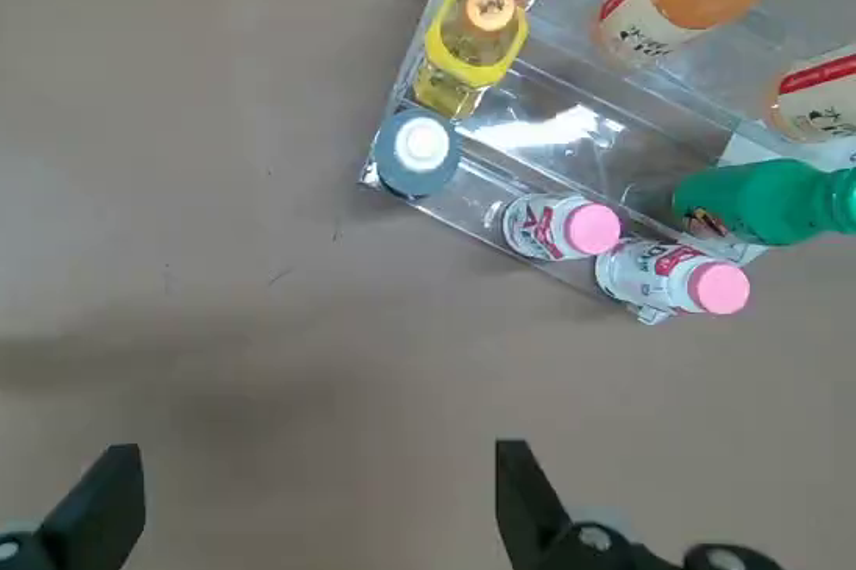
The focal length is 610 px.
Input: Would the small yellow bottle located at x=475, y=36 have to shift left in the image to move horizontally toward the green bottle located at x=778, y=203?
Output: no
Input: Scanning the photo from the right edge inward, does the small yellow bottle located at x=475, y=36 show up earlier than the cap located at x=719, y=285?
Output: no
